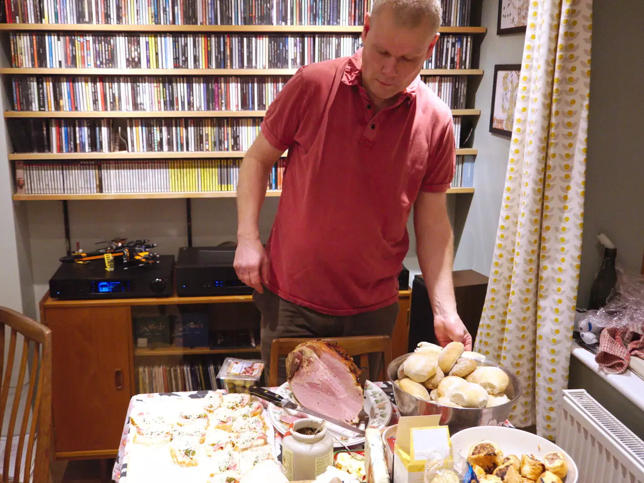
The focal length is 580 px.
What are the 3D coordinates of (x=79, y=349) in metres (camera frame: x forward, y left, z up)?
(2.49, 1.04, -0.46)

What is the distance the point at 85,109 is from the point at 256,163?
1379 millimetres

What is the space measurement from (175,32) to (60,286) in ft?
3.91

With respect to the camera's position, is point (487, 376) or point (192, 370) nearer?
point (487, 376)

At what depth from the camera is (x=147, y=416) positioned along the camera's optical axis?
1226 mm

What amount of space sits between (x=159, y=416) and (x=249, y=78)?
1.78 metres

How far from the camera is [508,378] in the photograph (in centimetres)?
113

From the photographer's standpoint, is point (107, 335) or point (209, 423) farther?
point (107, 335)

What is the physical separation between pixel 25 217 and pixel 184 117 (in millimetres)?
924

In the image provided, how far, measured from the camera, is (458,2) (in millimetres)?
2673

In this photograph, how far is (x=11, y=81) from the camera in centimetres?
253

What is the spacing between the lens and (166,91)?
2587mm

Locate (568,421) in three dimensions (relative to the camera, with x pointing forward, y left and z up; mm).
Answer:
(1670, -717, -522)

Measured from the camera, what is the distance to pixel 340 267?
1514 mm

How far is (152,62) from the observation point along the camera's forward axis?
2.54 m

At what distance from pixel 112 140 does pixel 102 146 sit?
0.05 metres

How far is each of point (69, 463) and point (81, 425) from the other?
0.95 feet

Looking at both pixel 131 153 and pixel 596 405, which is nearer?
pixel 596 405

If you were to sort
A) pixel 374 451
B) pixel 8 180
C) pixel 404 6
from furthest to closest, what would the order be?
pixel 8 180, pixel 404 6, pixel 374 451

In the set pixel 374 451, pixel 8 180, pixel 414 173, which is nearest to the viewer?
pixel 374 451

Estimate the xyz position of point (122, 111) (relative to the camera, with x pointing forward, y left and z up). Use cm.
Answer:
(256, 88, 57)

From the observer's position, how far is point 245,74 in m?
2.59

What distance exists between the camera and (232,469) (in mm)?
1066
